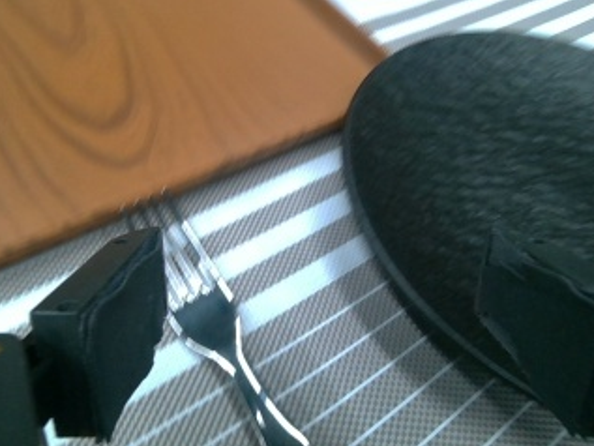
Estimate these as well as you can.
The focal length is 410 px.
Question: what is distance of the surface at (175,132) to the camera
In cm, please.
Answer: Somewhere near 19.6 cm.

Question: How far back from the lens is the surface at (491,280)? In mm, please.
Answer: That's 90 mm.

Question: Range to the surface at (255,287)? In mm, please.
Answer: Around 159 mm.

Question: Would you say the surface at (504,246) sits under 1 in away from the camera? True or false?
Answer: False.

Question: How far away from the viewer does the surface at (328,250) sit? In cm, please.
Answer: Depth: 17.2 cm.

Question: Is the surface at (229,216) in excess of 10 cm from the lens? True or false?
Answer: True.

